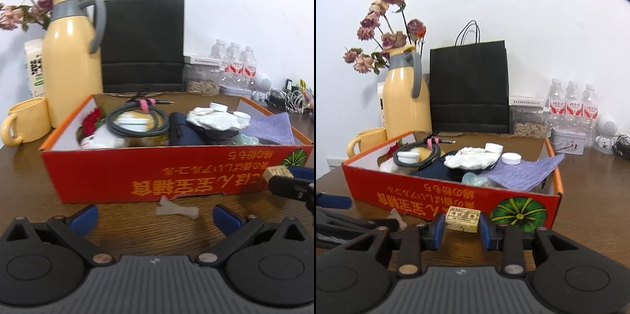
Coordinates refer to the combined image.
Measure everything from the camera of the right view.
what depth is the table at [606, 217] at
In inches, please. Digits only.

8.4

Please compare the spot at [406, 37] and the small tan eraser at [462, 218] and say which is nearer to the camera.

small tan eraser at [462, 218]

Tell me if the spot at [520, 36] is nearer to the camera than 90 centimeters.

Yes.

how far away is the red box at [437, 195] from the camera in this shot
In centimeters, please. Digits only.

19.7

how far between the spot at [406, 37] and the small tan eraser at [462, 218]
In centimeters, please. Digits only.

57.4

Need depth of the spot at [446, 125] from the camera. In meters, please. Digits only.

0.586

